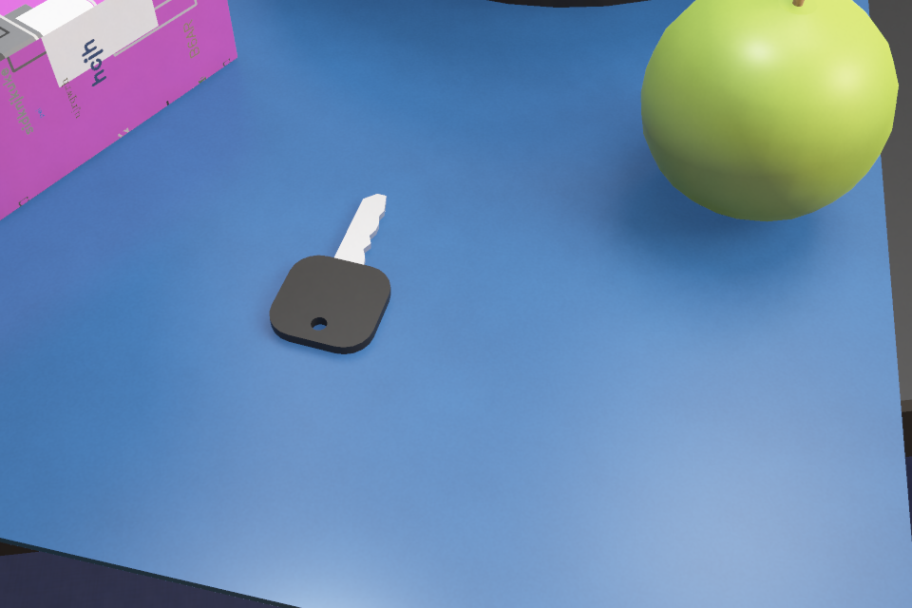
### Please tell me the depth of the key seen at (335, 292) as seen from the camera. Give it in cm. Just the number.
24.1

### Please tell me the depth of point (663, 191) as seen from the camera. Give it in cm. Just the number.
27.1

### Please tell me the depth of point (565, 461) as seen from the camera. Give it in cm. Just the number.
21.6

